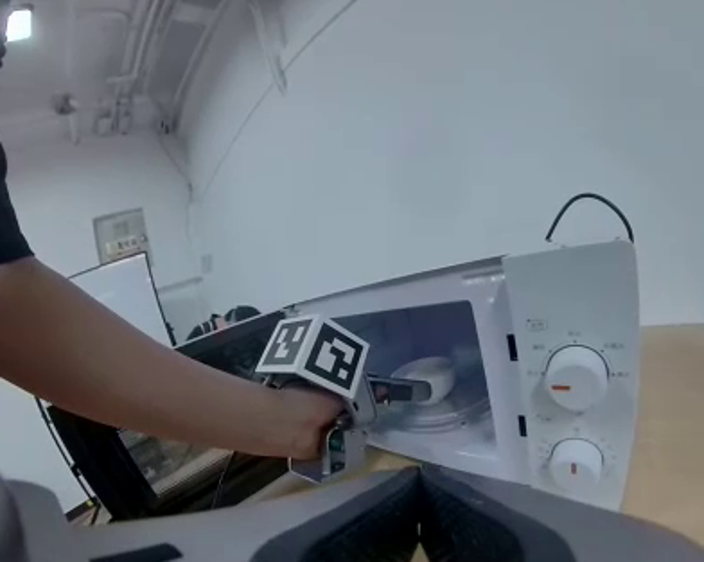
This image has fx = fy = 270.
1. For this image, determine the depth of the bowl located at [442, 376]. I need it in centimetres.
About 33.2 centimetres
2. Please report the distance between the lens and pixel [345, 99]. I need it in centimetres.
About 96.1 centimetres
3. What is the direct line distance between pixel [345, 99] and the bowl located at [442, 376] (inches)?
About 40.5 inches
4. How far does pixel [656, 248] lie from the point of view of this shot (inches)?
About 14.5 inches
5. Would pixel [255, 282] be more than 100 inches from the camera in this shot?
No
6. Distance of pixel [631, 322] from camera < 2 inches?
No
